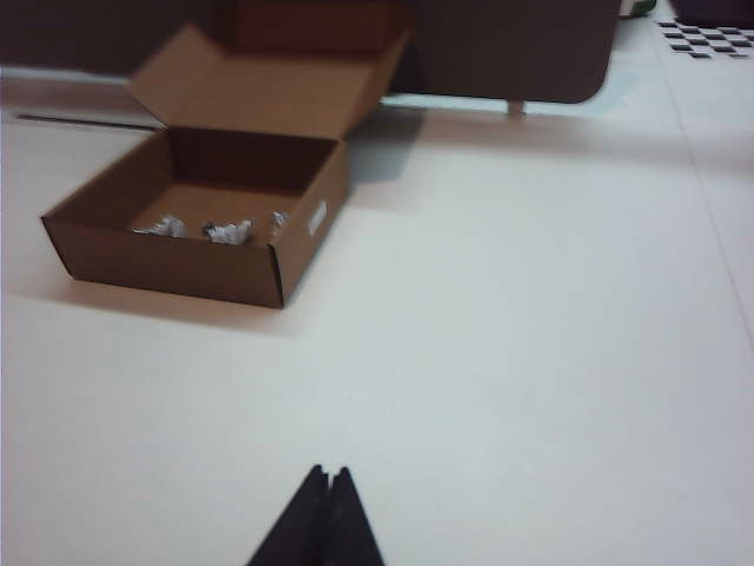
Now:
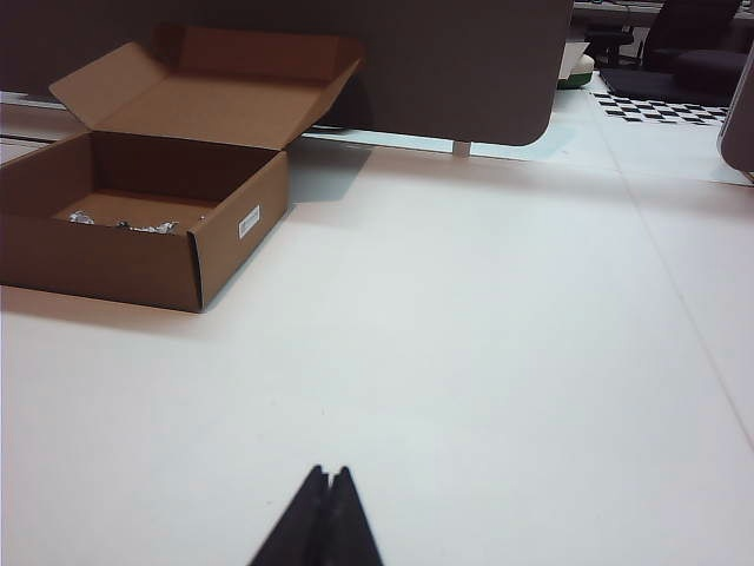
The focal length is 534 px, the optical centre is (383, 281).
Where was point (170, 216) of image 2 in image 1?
[248, 210]
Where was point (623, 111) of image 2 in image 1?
[690, 45]
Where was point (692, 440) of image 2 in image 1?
[725, 428]
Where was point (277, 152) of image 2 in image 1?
[337, 143]
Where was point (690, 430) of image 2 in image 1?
[725, 419]
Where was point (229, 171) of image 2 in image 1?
[293, 160]
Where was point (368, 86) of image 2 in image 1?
[420, 51]
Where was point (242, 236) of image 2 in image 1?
[312, 233]
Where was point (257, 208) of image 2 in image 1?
[323, 204]
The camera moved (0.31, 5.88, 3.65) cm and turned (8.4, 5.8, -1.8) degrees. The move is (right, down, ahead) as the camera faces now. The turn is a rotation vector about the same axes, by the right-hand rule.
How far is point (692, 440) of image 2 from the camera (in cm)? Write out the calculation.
Match in image 1: (725, 428)
Lens distortion: small
Without the rotation = (725, 428) rotated by (-8.4, -5.8, 1.8) degrees = (663, 515)
Parallax in y = 515 - 440 = 75 px
Pixels from centre = 515 - 281 = 234 px
Depth = (focal length · move down - pixels from centre · move ahead) / parallax = (534 · 5.88 - 234 · 3.65) / 75 = (3139.92 - 854.1) / 75 = 2285.82 / 75 = 30.5 cm
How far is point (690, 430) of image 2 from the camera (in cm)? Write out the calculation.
Match in image 1: (725, 419)
Lens distortion: small
Without the rotation = (725, 419) rotated by (-8.4, -5.8, 1.8) degrees = (662, 506)
Parallax in y = 506 - 430 = 76 px
Pixels from centre = 506 - 281 = 225 px
Depth = (focal length · move down - pixels from centre · move ahead) / parallax = (534 · 5.88 - 225 · 3.65) / 76 = (3139.92 - 821.25) / 76 = 2318.67 / 76 = 30.5 cm
